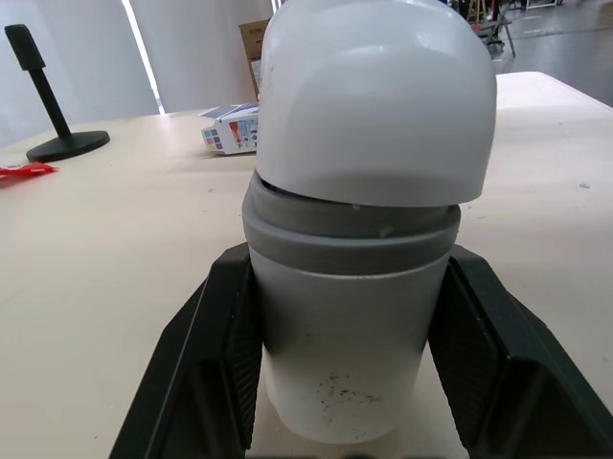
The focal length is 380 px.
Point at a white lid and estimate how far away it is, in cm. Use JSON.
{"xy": [377, 104], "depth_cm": 5.6}
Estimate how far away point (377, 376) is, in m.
0.080
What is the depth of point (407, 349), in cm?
7.9
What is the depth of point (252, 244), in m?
0.071
